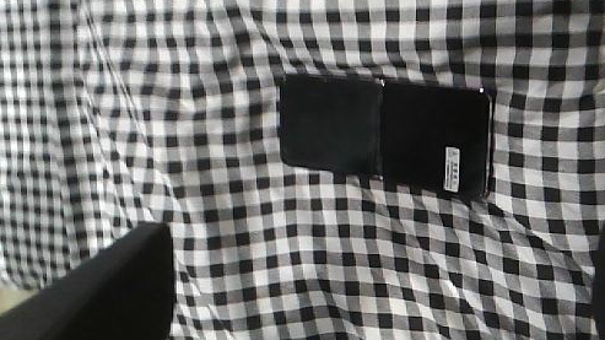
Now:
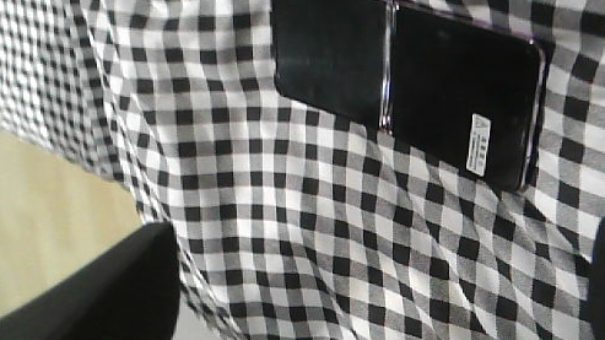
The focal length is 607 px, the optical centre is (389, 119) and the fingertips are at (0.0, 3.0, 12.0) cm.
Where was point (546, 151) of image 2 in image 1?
[499, 164]
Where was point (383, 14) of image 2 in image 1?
[371, 89]
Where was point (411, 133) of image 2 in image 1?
[399, 172]
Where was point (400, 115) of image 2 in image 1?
[389, 160]
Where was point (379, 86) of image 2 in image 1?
[371, 142]
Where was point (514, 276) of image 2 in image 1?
[489, 259]
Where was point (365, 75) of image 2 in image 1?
[359, 135]
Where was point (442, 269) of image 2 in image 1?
[433, 271]
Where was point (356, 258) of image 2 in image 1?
[363, 279]
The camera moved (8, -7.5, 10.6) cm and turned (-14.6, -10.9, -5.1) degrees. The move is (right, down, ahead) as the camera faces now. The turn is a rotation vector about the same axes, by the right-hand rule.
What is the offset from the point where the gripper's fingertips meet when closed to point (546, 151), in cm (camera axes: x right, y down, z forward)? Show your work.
In image 1: (499, 164)
Lens distortion: small
Corrected for the turn = (499, 164) rotated by (14.6, 10.9, 5.1) degrees = (629, 22)
Disparity in y = 22 - 151 = -129 px
Pixels from centre = 22 - 119 = -97 px
Depth = (focal length * move down - pixels from centre * move ahead) / disparity = (607 * (-7.5) - (-97) * 10.6) / (-129) = (-4552.5 - (-1028.2)) / (-129) = -3524.3 / (-129) = 27.3 cm
Right of the camera = (x - centre x) * depth / focal length = (546 - 389) * 27.3 / 607 = 7.1 cm
Down from the camera = (y - centre y) * depth / focal length = (151 - 119) * 27.3 / 607 = 1.4 cm
From the fingertips = (right, down, depth) - fingertips = (7.1, 1.4, 27.3) - (0.0, 3.0, 12.0) = (7.1, -1.6, 15.3) cm
Would the fingertips close on that exact spot? no
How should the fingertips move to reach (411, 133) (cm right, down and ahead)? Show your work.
In image 1: (399, 172)
Lens distortion: small
Corrected for the turn = (399, 172) rotated by (14.6, 10.9, 5.1) degrees = (520, 21)
Disparity in y = 21 - 133 = -112 px
Pixels from centre = 21 - 119 = -98 px
Depth = (focal length * move down - pixels from centre * move ahead) / disparity = (607 * (-7.5) - (-98) * 10.6) / (-112) = (-4552.5 - (-1038.8)) / (-112) = -3513.7 / (-112) = 31.4 cm
Right of the camera = (x - centre x) * depth / focal length = (411 - 389) * 31.4 / 607 = 1.1 cm
Down from the camera = (y - centre y) * depth / focal length = (133 - 119) * 31.4 / 607 = 0.7 cm
From the fingertips = (right, down, depth) - fingertips = (1.1, 0.7, 31.4) - (0.0, 3.0, 12.0) = (1.1, -2.3, 19.4) cm
Would the fingertips close on that exact spot? no
